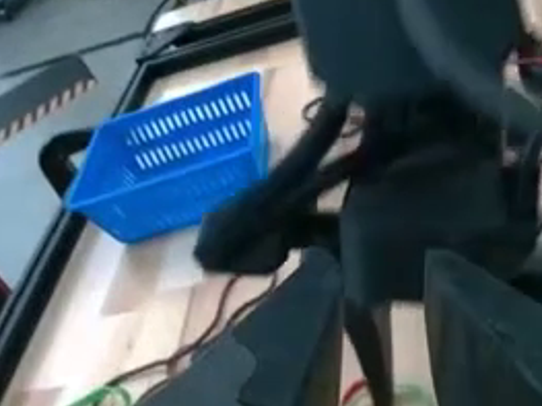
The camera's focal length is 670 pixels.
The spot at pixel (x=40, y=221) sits 233 centimetres from the camera.
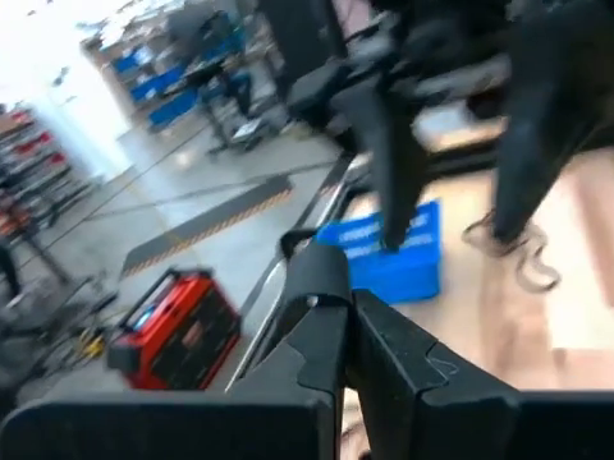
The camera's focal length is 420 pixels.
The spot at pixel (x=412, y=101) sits 20 centimetres from the camera.
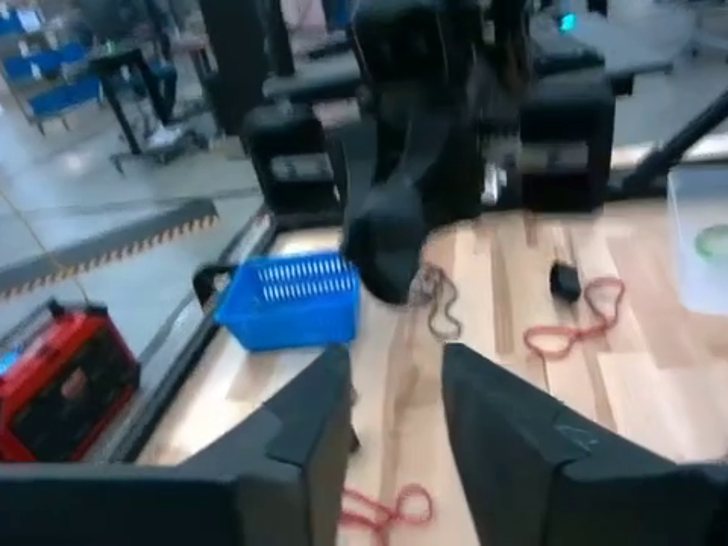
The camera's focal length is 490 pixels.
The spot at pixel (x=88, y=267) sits 285 centimetres from the camera.
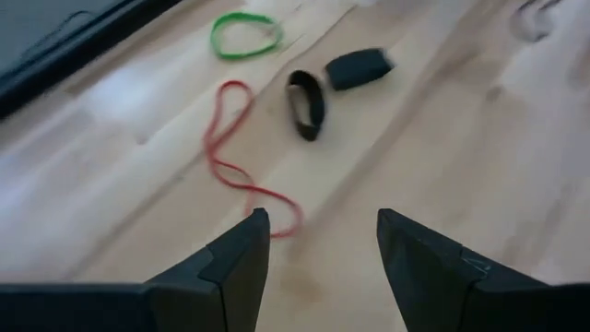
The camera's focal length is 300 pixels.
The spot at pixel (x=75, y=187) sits 21 centimetres from the camera.
